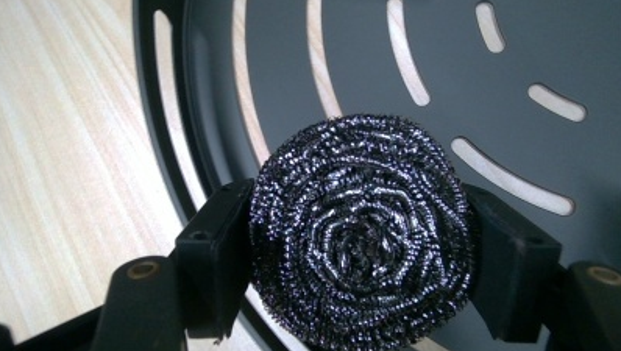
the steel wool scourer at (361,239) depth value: 0.06 metres
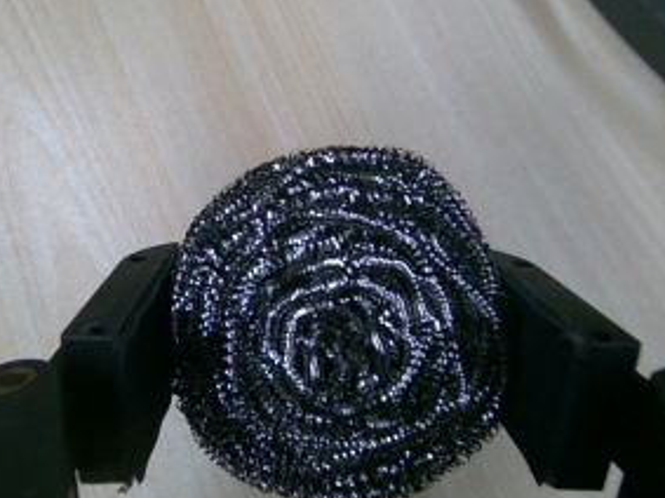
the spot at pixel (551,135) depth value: 0.15 metres
